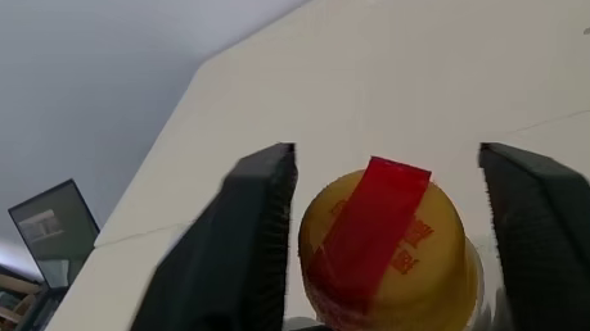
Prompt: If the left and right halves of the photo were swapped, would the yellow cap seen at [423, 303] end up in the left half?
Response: Yes

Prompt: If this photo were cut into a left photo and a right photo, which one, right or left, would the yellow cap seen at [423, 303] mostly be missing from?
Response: Left

